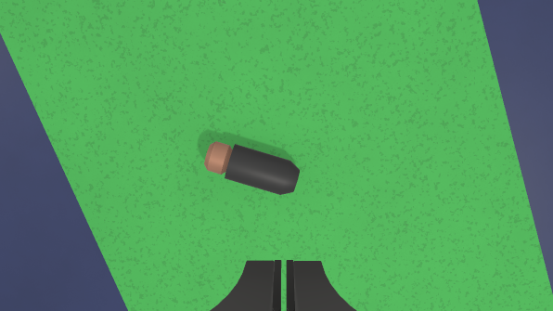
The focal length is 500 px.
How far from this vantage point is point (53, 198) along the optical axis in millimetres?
326

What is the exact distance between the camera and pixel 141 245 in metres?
0.330

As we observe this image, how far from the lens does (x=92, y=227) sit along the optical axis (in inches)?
12.93

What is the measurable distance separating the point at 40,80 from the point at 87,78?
2.9cm

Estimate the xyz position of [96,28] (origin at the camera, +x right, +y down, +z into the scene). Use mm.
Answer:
(-106, -75, 299)

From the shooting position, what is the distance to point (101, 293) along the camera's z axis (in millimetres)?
340

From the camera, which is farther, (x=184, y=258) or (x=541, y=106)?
(x=184, y=258)

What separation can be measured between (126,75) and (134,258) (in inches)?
4.68

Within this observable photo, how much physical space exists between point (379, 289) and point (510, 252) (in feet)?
0.285

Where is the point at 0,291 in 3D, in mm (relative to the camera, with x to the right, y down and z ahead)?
(-186, 92, 343)

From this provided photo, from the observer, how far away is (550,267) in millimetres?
322

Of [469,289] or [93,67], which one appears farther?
[469,289]

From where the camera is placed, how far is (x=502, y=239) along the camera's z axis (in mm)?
318

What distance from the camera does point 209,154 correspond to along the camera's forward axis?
29.4cm

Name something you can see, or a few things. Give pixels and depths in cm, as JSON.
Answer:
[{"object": "plug", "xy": [252, 168], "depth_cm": 29.2}]

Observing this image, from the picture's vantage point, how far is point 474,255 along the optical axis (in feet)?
1.056

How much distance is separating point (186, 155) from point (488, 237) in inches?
7.77
